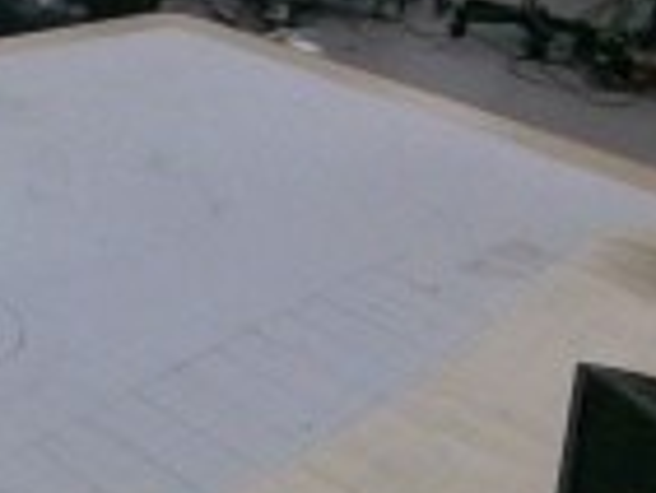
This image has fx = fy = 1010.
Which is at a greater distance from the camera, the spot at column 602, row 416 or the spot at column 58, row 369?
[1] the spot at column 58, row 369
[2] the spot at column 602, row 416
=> [1]
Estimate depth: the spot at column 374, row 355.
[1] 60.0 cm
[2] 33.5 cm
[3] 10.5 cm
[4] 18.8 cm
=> [2]
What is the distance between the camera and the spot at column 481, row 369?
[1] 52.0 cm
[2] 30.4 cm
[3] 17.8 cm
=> [2]
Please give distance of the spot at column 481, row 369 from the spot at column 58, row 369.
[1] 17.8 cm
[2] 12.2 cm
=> [2]
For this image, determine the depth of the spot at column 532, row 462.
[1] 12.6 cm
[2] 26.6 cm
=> [2]
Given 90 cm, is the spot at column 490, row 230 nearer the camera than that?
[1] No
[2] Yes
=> [2]
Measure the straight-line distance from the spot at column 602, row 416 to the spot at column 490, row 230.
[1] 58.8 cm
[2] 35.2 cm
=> [2]
